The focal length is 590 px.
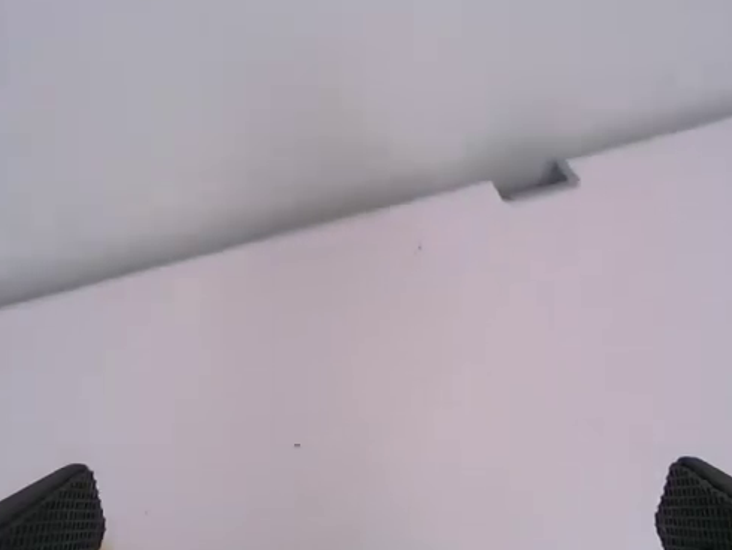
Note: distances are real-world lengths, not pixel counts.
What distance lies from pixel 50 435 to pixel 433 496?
25.4 centimetres

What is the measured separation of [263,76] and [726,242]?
0.351m

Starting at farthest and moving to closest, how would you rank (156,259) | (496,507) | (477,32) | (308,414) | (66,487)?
(156,259)
(477,32)
(308,414)
(496,507)
(66,487)

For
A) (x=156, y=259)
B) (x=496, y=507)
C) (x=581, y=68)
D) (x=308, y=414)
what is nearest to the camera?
(x=496, y=507)

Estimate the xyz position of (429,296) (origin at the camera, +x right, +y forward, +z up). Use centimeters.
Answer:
(4.6, 41.9, -1.6)

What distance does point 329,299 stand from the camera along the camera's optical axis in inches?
16.87

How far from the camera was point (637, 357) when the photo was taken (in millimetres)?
368

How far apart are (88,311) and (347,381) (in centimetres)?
21.5

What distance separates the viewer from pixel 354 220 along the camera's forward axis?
47.6 centimetres

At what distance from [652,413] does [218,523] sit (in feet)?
0.867

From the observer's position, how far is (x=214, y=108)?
40.9 cm

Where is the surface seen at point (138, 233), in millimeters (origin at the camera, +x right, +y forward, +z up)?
(-183, 473, 33)

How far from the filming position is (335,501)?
1.100 feet

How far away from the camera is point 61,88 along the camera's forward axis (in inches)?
14.67

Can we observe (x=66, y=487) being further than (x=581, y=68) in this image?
No

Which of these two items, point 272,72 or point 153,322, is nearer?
point 272,72

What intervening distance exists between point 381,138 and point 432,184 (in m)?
0.071

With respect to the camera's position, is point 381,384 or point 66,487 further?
point 381,384

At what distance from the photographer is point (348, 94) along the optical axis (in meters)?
0.426

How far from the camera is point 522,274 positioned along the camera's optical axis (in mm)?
421

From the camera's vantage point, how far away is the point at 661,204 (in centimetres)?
44.7

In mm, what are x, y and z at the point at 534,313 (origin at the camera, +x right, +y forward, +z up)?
(116, 399, -26)

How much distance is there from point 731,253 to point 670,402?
13.7 centimetres
